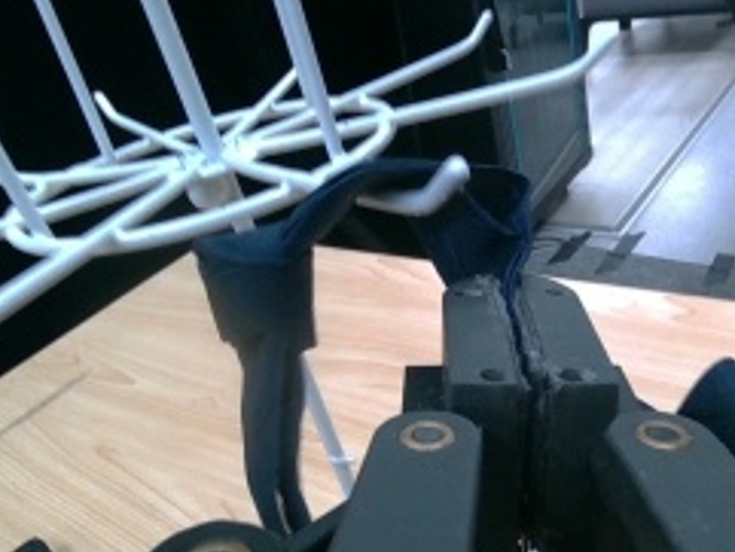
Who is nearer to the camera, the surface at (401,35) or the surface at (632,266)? The surface at (401,35) is in front.
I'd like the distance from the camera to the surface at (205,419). Estimated at 0.43 m.
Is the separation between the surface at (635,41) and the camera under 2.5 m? no
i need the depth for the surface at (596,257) 1.64 m from the camera.
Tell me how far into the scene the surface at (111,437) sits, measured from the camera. Estimated at 0.44 m.
